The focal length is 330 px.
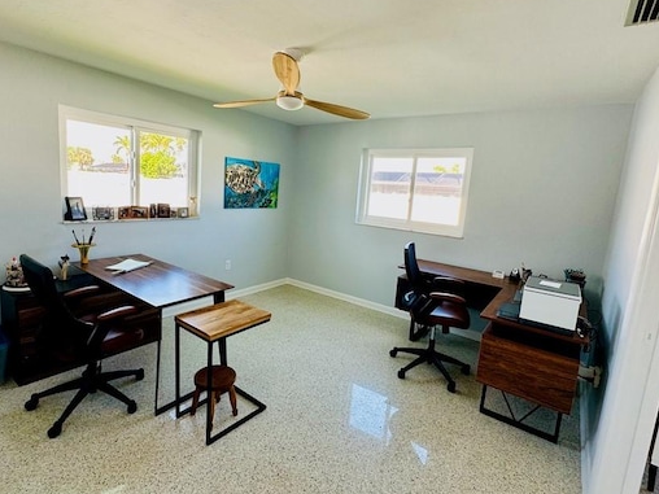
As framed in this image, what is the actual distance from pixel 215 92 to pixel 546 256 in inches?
143

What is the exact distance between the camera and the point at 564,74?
2.36m

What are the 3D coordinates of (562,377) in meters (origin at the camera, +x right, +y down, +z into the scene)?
(1.40, 0.79, 2.16)

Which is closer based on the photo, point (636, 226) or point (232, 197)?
point (636, 226)

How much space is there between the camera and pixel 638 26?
1.68 m

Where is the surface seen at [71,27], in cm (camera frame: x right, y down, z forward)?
(-160, -136, 191)

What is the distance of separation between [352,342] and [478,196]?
6.68 feet

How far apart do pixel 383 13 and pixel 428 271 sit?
2.48 meters

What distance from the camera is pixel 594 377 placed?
2.49 metres

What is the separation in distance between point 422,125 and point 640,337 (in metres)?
2.95

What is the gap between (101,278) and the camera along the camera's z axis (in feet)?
8.00

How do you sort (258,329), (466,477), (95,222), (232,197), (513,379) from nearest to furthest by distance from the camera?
(466,477) → (513,379) → (95,222) → (258,329) → (232,197)

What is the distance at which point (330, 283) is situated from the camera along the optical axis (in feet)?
15.8

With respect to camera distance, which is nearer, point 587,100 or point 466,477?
point 466,477

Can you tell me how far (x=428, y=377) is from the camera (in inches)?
115

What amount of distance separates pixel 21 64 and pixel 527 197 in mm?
4459

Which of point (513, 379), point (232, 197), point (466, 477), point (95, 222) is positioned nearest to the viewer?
point (466, 477)

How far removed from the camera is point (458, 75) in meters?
2.49

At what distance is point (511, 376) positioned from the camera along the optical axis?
91.1 inches

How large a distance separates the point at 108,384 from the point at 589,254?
411 centimetres

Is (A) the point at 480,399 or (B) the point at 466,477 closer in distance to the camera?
(B) the point at 466,477

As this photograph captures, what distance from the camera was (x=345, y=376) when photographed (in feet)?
9.27

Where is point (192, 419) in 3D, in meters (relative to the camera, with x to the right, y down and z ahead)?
(-0.90, 1.12, 2.17)
